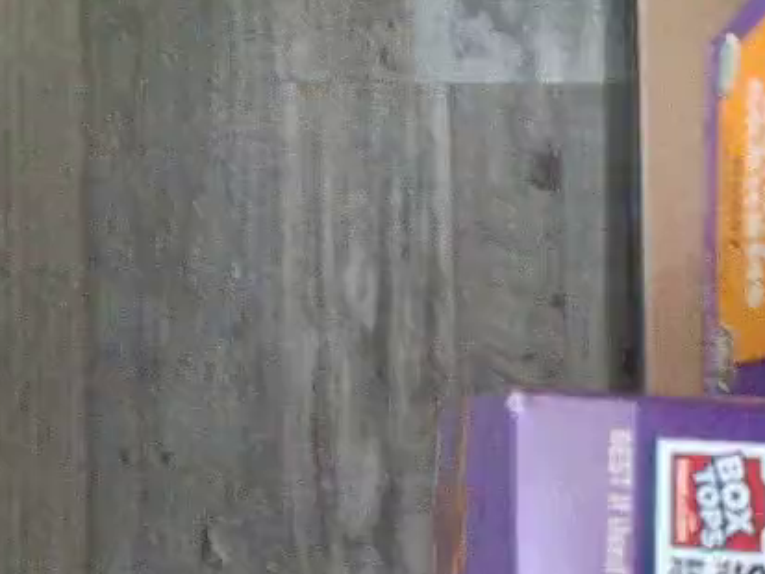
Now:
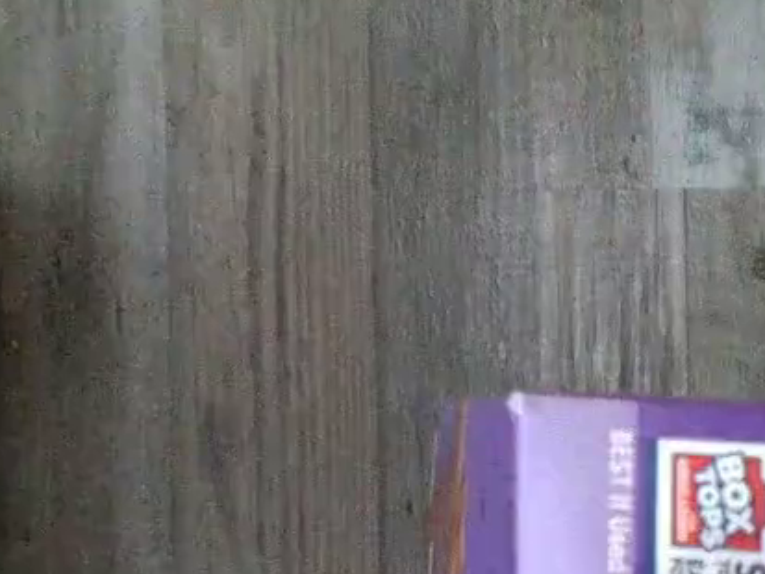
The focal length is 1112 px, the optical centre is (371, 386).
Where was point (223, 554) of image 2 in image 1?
out of view
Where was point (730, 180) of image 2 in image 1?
[504, 74]
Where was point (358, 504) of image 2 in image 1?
[61, 452]
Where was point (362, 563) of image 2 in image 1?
[64, 523]
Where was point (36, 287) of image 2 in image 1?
out of view
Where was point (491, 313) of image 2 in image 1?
[224, 226]
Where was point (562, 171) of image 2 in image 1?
[308, 60]
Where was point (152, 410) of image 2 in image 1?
out of view
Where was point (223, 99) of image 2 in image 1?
out of view
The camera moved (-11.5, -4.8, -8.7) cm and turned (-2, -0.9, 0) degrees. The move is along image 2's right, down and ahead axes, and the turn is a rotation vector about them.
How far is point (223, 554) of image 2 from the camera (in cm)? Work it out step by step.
Same point in image 1: out of view, so can't triangulate
Estimated depth ≈ 55.4 cm
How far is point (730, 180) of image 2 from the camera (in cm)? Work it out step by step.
Same point in image 1: (504, 74)
Lens distortion: small
Corrected for the turn = (504, 74) rotated by (2, 0.9, 0) degrees = (523, 31)
Parallax in x = 523 - 730 = -207 px
Pixels from centre = 523 - 371 = 152 px
Depth = (focal length · move right - pixels from centre · move ahead) / parallax = (1112 · (-11.5) - 152 · (-8.7)) / (-207) = (-12788 - (-1322.4)) / (-207) = -11465.6 / (-207) = 55.4 cm
